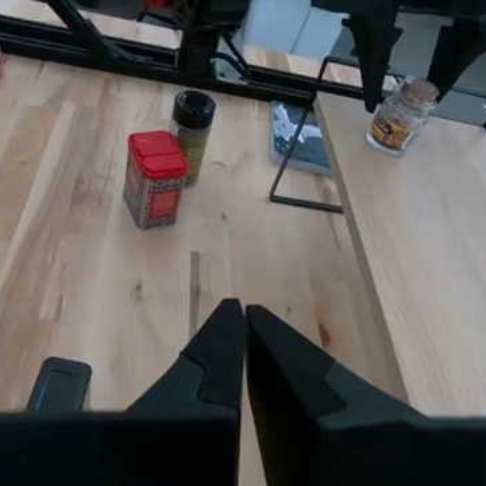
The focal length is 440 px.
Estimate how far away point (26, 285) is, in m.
0.400
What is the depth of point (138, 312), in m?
0.407
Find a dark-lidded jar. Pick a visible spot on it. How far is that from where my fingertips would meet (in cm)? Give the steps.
Where the fingertips would meet: pixel (245, 321), depth ~ 10.9 cm
Dark-lidded jar: pixel (193, 110), depth ~ 45.5 cm
Ahead = object depth - fingertip depth = 45.5 - 10.9 = 34.6 cm
Right of the fingertips ~ -2.0 cm
Down from the fingertips ~ -16.0 cm
Total distance = sqrt(ahead**2 + right**2 + down**2) = sqrt(34.6**2 + (-2.0)**2 + (-16.0)**2) = 38.2 cm
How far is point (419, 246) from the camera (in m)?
0.324
